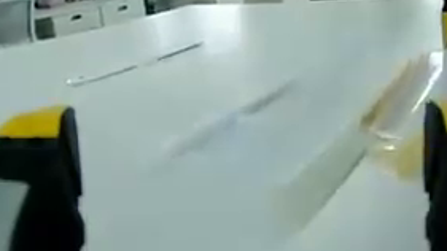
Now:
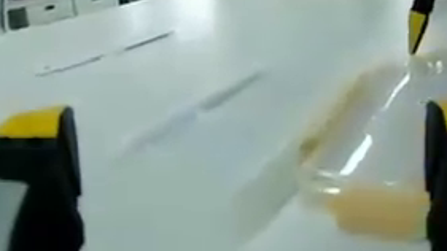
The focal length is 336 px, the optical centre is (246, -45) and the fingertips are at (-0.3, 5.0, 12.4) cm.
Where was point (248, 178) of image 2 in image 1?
[289, 181]
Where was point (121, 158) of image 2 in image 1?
[160, 163]
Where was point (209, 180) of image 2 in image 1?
[250, 183]
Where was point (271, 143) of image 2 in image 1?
[308, 148]
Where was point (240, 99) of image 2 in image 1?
[278, 105]
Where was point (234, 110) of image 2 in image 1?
[272, 116]
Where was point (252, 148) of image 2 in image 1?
[290, 152]
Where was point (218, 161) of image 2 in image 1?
[258, 165]
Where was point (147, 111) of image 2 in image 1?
[182, 119]
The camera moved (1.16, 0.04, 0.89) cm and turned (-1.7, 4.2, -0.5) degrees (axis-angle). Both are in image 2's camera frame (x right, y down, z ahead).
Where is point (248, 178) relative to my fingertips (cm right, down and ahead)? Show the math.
In image 1: (289, 181)
Lens distortion: too large to triangulate
Depth by eye ≈ 20.0 cm
Right of the camera ≈ 0.2 cm
Down from the camera ≈ 15.9 cm
From the fingertips = (right, down, depth) - fingertips = (0.2, 15.9, 20.0) - (-0.3, 5.0, 12.4) = (0.5, 10.9, 7.6) cm
Between the fingers? no
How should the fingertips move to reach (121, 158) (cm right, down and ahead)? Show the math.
In image 1: (160, 163)
Lens distortion: too large to triangulate
Depth by eye ≈ 23.5 cm
Right of the camera ≈ -10.7 cm
Down from the camera ≈ 17.4 cm
From the fingertips = (right, down, depth) - fingertips = (-10.7, 17.4, 23.5) - (-0.3, 5.0, 12.4) = (-10.4, 12.4, 11.1) cm
Between the fingers? no
